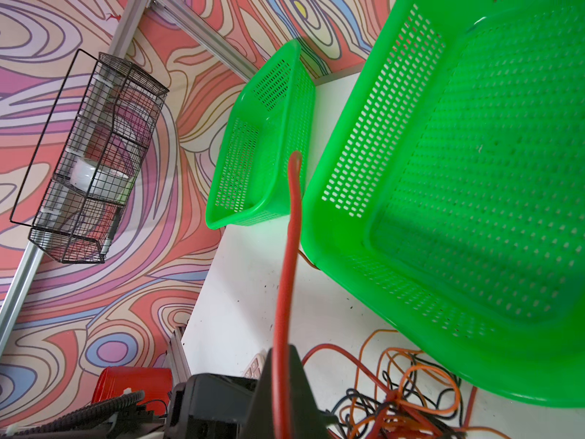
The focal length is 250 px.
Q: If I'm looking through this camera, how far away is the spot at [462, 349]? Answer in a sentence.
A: The spot at [462, 349] sits 0.161 m from the camera.
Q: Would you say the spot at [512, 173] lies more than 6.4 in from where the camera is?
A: Yes.
